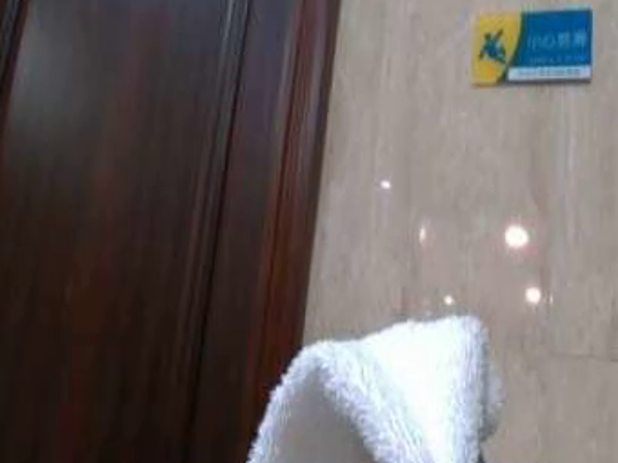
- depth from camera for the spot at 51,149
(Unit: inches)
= 37.2
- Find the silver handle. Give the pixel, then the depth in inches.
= Can't see any silver handle
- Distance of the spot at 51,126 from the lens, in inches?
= 37.6
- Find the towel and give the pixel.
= 395,405
